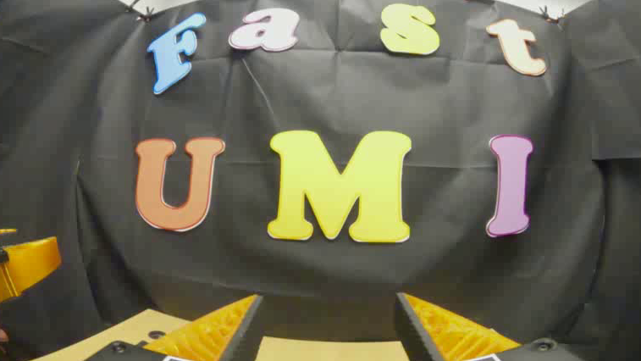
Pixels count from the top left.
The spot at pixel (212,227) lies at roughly 28 in from the camera.
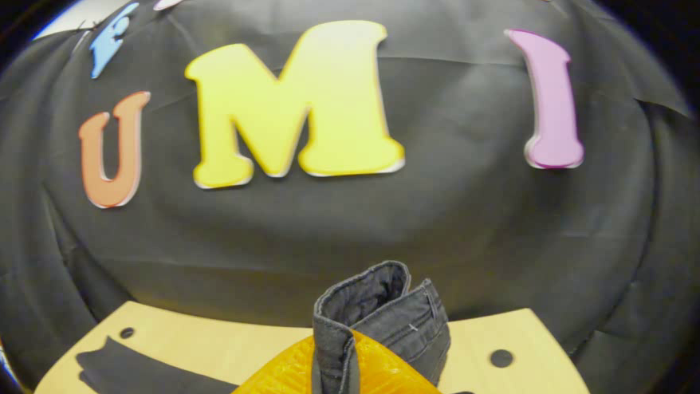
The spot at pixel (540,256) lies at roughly 17 in from the camera.
